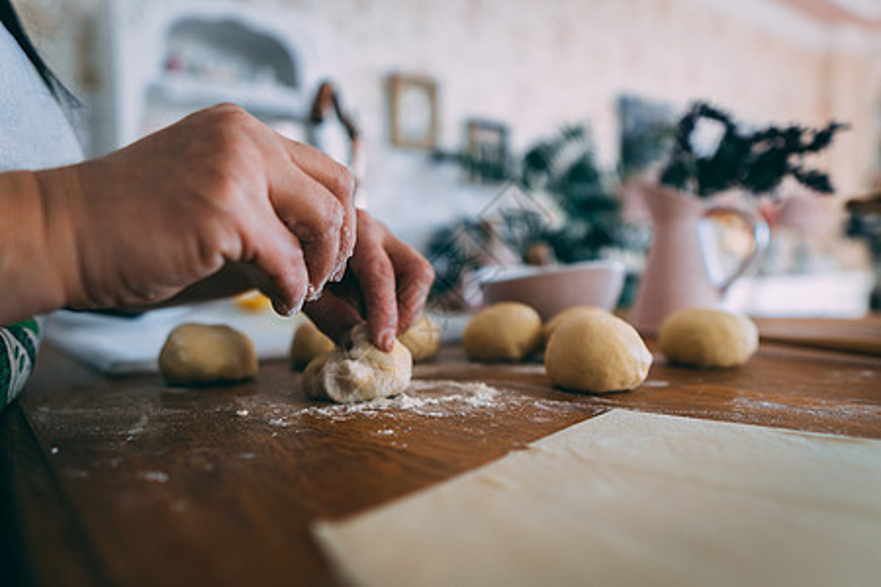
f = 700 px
width check, the dough ball seen at [596, 355] vs 120 millimetres: is it wider
Answer yes or no. No.
real length of the round dough ball seen at [359, 372]? No need to be exact. close to 64 millimetres
